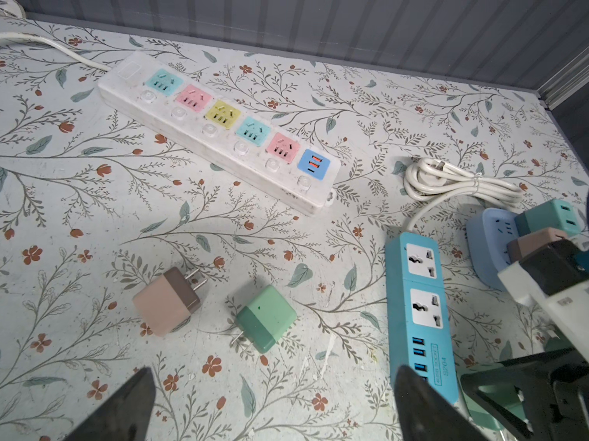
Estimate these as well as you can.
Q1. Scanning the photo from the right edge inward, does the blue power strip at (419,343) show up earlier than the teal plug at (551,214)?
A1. no

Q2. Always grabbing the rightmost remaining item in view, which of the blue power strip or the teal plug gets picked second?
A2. the blue power strip

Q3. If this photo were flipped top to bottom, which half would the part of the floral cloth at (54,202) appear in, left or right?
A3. left

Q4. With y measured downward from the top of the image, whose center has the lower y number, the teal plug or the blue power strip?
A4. the teal plug

